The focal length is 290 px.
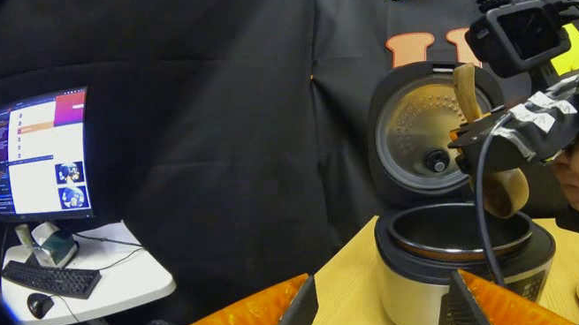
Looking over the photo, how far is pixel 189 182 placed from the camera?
0.800m

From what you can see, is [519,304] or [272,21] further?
[272,21]

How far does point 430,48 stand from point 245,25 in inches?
23.29

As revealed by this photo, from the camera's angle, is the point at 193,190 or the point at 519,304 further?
the point at 193,190

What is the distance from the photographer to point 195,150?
0.803 m

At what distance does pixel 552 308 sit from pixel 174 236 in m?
0.908

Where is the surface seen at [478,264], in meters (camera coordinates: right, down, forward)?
(0.174, 0.117, 0.208)

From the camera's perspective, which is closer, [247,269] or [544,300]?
[544,300]

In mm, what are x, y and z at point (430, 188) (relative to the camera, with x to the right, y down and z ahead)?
(214, 47, 388)

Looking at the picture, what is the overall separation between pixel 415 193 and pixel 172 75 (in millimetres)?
737

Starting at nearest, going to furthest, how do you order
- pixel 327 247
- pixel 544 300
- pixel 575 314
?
pixel 575 314 → pixel 544 300 → pixel 327 247

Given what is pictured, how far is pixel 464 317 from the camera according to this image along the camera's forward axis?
9.0 centimetres

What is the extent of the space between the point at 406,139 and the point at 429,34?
0.543 meters

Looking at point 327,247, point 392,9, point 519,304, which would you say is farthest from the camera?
point 327,247

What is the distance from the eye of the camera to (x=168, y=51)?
28.49 inches

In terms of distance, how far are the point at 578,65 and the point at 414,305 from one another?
0.731 metres

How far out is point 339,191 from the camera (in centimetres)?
91.9

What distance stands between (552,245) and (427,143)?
24.8 cm

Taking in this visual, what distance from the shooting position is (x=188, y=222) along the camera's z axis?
0.799 meters

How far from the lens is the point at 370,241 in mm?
611

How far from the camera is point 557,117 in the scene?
0.325 ft

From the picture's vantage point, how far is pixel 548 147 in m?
0.103

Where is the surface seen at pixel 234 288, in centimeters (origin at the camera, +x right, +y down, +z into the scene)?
(-21.7, 46.2, 84.8)
